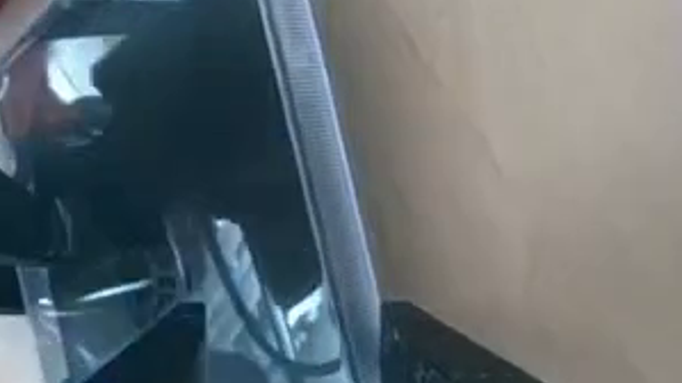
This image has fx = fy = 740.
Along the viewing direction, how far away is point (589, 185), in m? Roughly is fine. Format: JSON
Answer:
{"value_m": 0.11}
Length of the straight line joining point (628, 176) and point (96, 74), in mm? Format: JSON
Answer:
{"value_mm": 105}
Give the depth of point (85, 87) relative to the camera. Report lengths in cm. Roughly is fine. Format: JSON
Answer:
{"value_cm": 16}
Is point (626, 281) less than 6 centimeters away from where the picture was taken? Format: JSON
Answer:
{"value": false}
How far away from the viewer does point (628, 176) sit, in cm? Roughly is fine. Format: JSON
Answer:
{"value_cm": 11}
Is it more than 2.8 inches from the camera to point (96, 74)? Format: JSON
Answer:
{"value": true}
